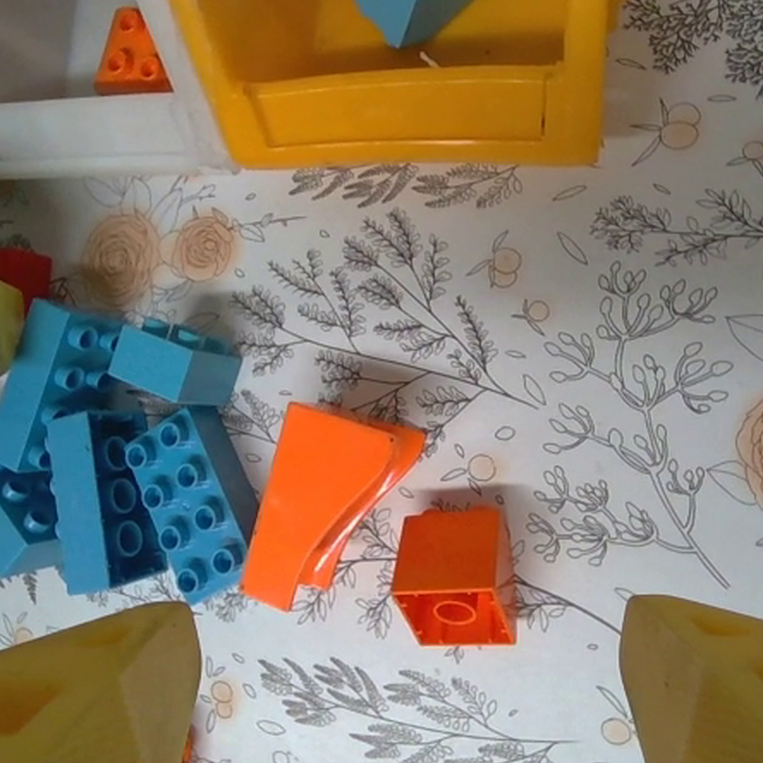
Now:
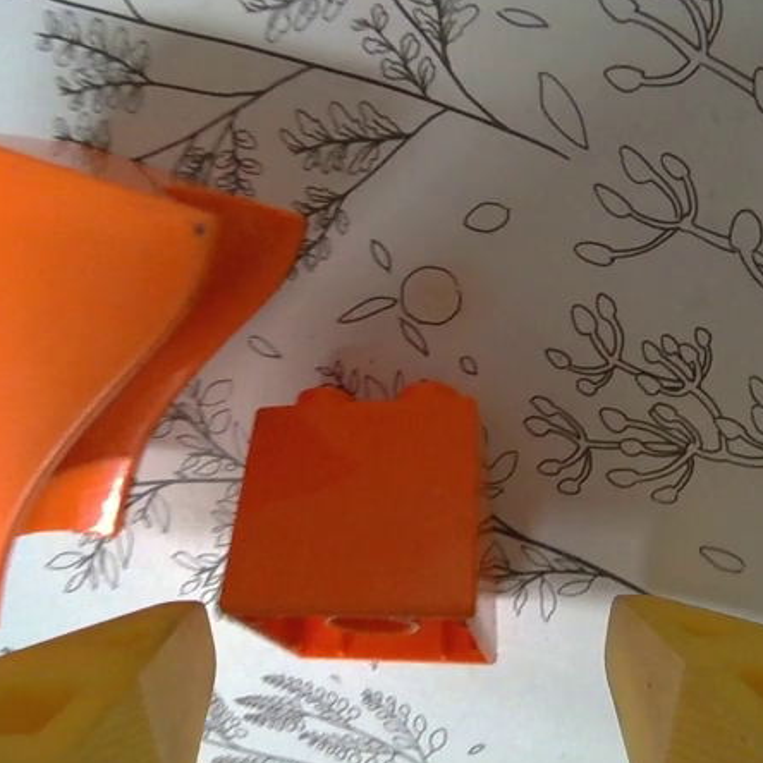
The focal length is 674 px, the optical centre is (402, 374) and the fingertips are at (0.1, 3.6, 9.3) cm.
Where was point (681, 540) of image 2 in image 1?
[605, 585]
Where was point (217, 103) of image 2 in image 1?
[389, 386]
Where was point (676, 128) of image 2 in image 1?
[581, 395]
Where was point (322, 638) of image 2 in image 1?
[431, 626]
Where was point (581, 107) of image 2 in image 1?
[541, 388]
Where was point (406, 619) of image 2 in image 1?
[472, 606]
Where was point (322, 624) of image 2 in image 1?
[432, 613]
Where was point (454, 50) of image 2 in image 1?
[488, 366]
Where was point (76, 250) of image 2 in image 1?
[344, 447]
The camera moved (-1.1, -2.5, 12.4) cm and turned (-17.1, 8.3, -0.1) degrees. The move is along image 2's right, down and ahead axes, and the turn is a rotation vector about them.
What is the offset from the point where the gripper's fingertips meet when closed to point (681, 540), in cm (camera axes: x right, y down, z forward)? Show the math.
In image 1: (605, 585)
Lens distortion: small
Without the rotation = (605, 585) rotated by (17.1, -8.3, 0.1) degrees = (495, 374)
Disparity in x = 495 − 681 = -186 px
Pixels from centre = 495 − 402 = 93 px
Depth = (focal length × move right − pixels from centre × move ahead) ÷ disparity = (674 × (-1.1) − 93 × 12.4) ÷ (-186) = (-741.4 − 1153.2) ÷ (-186) = -1894.6 ÷ (-186) = 10.2 cm
Right of the camera = (x − centre x) × depth ÷ focal length = (681 − 402) × 10.2 ÷ 674 = 4.2 cm
Down from the camera = (y − centre y) × depth ÷ focal length = (540 − 374) × 10.2 ÷ 674 = 2.5 cm
Offset = (right, down, depth) − fingertips = (4.2, 2.5, 10.2) − (0.1, 3.6, 9.3) = (4.1, -1.1, 0.9) cm
If I closed now, would that point be between the fingertips? maybe
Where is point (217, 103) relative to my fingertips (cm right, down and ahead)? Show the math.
In image 1: (389, 386)
Lens distortion: small
Without the rotation = (389, 386) rotated by (17.1, -8.3, 0.1) degrees = (287, 178)
Disparity in y = 178 − 103 = 75 px
Pixels from centre = 178 − 374 = -196 px
Depth = (focal length × move down − pixels from centre × move ahead) ÷ disparity = (674 × (-2.5) − (-196) × 12.4) ÷ 75 = (-1685 − (-2430.4)) ÷ 75 = 745.4 ÷ 75 = 9.9 cm
Right of the camera = (x − centre x) × depth ÷ focal length = (217 − 402) × 9.9 ÷ 674 = -2.7 cm
Down from the camera = (y − centre y) × depth ÷ focal length = (103 − 374) × 9.9 ÷ 674 = -4.0 cm
Offset = (right, down, depth) − fingertips = (-2.7, -4.0, 9.9) − (0.1, 3.6, 9.3) = (-2.8, -7.6, 0.6) cm
If I closed now, would that point be between the fingertips? no
